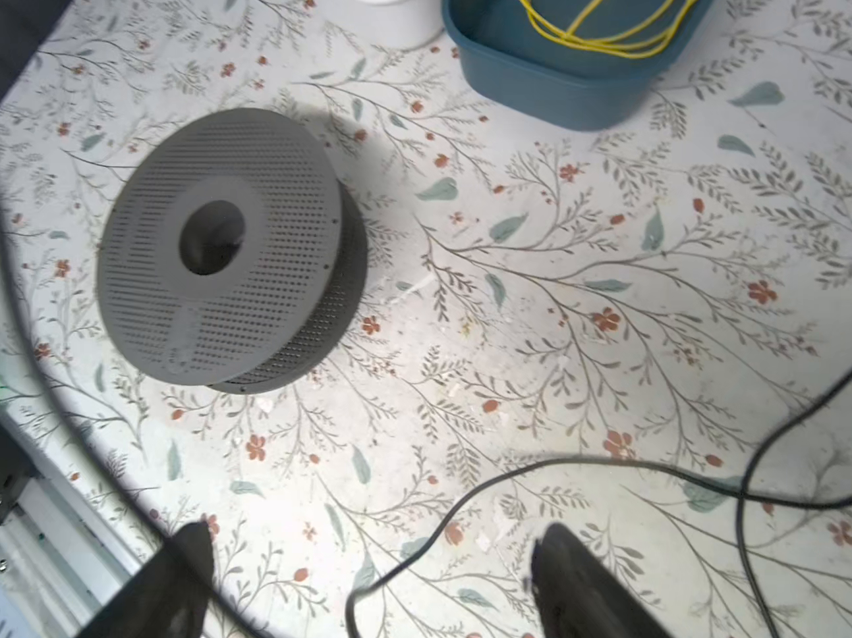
In 3D, how far are the fingertips from the dark grey perforated spool in centimetres?
23.9 cm.
Which way is the blue bin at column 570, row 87 from the fingertips, left or right, and how far in centimetres?
Right: 12.8 cm.
How far back from the lens is the blue bin in centimetres?
27.9 cm.
